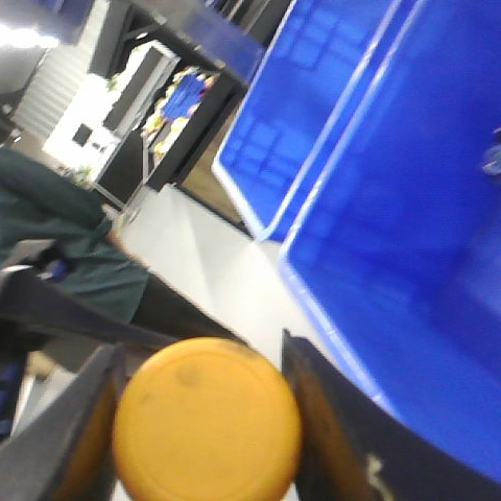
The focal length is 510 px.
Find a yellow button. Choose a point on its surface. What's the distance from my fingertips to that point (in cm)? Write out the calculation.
Where the fingertips would meet: at (207, 379), depth ≈ 11.7 cm
Yellow button: at (208, 430), depth ≈ 9.7 cm
Forward = object depth − fingertip depth = 9.7 − 11.7 = -2.0 cm
Right of the fingertips ≈ 0.0 cm
Down from the fingertips ≈ 0.4 cm
Straight-line distance = √(forward² + right² + down²) = √((-2.0)² + 0.0² + 0.4²) = 2.0 cm
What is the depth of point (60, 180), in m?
1.317
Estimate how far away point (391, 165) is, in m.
0.455
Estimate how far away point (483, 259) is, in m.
0.464
